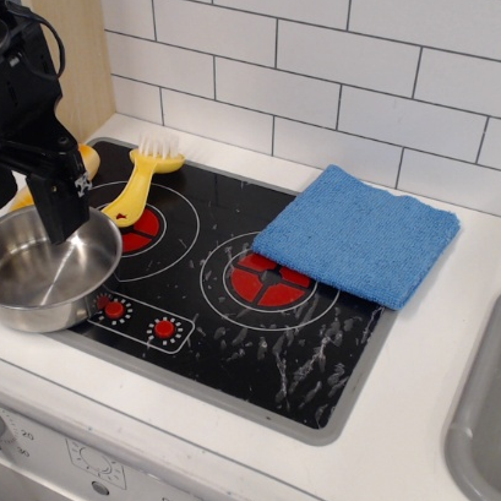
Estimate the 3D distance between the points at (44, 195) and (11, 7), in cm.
9.2
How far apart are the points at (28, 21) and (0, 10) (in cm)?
2.0
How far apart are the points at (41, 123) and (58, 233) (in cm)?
5.8
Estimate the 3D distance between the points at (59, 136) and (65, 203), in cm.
4.6
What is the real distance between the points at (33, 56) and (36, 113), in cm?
2.8
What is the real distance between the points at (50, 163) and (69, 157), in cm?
1.1
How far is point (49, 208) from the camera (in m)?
0.379
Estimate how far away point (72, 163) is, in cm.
36.5
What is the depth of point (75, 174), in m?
0.369
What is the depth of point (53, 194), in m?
0.373
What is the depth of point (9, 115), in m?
0.365
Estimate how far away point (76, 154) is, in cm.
37.7
